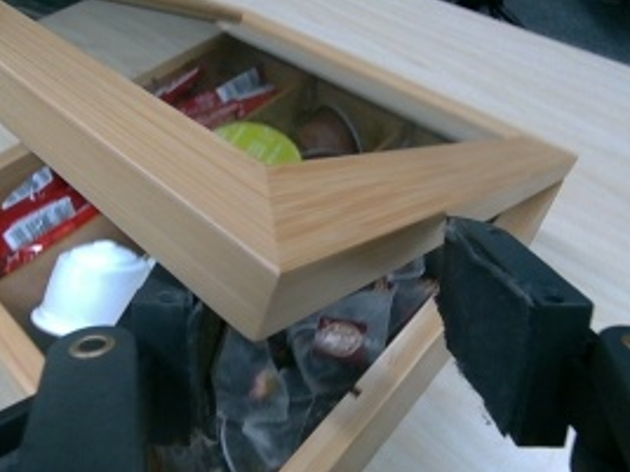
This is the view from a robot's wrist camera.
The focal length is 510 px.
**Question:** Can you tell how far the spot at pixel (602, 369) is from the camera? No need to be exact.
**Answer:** 6 centimetres

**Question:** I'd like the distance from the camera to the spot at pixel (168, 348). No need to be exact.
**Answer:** 7 centimetres

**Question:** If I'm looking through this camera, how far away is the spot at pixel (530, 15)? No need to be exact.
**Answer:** 174 centimetres

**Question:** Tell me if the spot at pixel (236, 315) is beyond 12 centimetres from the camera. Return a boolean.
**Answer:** false

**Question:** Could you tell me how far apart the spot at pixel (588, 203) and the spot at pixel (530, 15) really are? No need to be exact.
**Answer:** 167 centimetres

